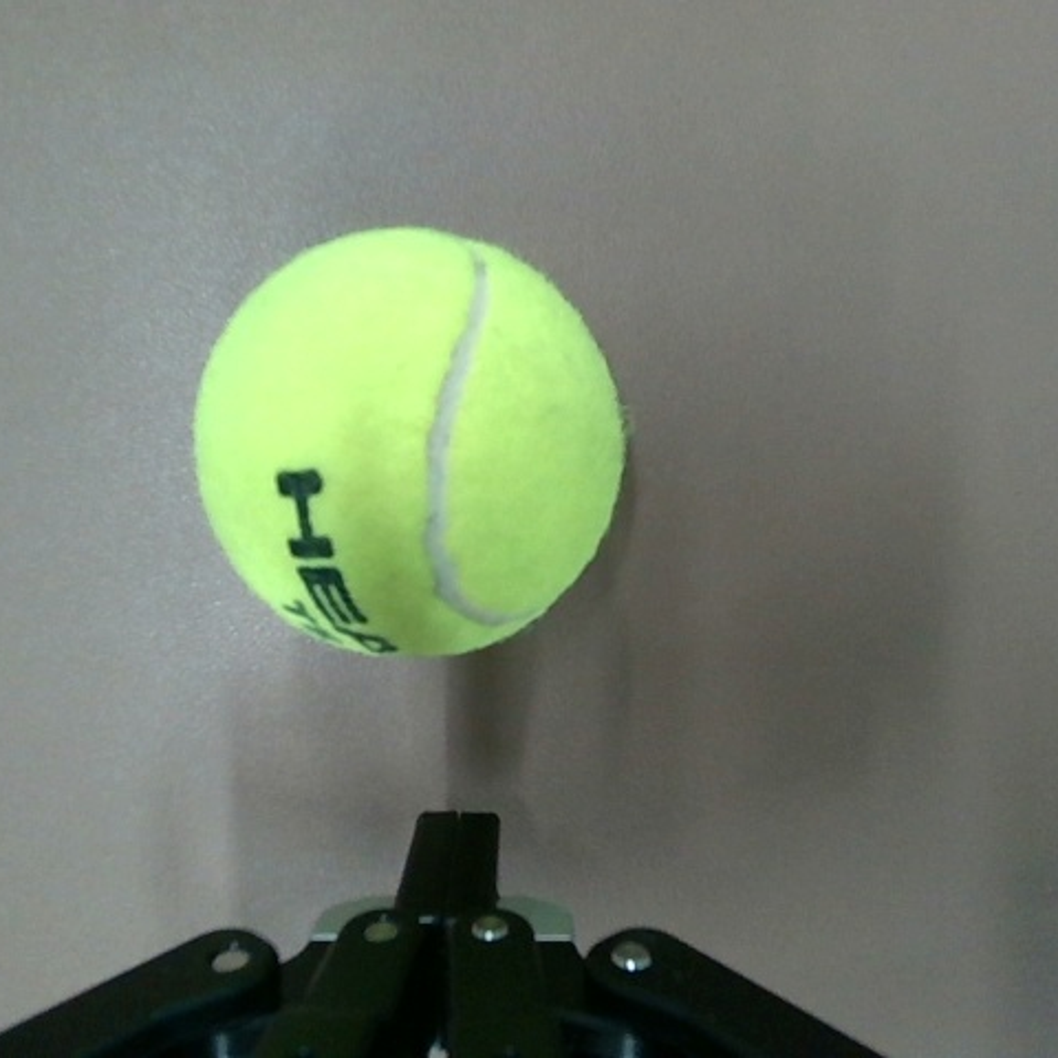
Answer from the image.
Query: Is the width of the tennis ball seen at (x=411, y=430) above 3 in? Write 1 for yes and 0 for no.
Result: 0
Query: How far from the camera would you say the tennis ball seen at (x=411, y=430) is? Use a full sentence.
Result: By my estimate, the tennis ball seen at (x=411, y=430) is 4.2 in from the camera.
